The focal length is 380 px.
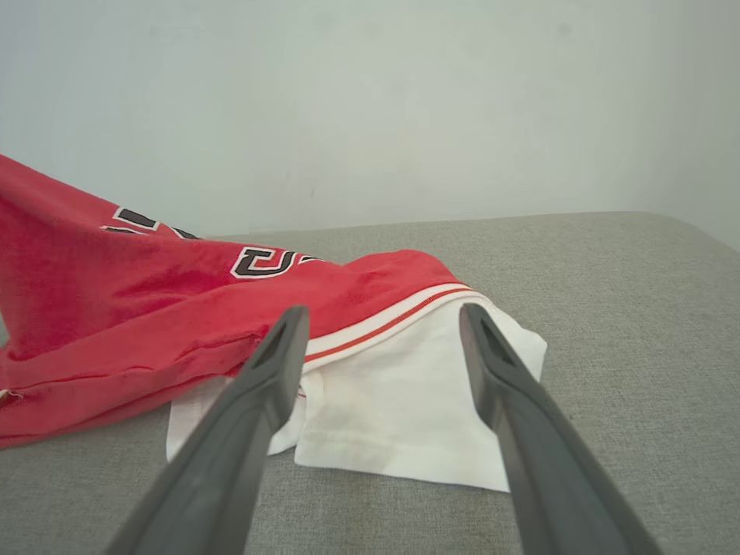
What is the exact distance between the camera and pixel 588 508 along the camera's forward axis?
0.174 ft

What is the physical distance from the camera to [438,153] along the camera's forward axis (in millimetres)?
610

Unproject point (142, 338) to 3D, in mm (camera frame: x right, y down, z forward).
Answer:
(-137, 37, 234)

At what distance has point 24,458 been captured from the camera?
0.224 metres

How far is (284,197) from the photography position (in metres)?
0.666

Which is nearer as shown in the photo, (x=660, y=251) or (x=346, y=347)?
(x=346, y=347)

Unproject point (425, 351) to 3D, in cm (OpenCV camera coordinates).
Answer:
(3.1, 4.1, 20.6)

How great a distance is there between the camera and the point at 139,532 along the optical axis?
0.176ft

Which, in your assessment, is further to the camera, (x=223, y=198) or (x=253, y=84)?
(x=223, y=198)

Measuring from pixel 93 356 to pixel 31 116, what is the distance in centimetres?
62.8

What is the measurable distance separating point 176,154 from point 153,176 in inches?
2.41

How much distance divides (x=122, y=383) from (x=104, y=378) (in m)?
0.013

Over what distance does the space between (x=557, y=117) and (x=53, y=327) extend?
65.2 cm

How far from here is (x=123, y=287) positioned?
0.266 m

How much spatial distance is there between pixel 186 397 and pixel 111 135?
0.590m

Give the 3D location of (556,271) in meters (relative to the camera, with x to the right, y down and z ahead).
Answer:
(0.168, -0.006, 0.329)

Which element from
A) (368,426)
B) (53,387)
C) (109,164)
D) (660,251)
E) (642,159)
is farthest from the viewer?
(109,164)

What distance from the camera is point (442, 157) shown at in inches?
24.09

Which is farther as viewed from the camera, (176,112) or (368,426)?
(176,112)

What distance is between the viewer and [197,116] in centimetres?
61.7

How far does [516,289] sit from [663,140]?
19.03 inches

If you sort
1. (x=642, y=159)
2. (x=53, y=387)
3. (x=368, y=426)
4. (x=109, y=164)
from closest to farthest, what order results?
1. (x=368, y=426)
2. (x=53, y=387)
3. (x=642, y=159)
4. (x=109, y=164)

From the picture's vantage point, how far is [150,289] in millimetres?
267
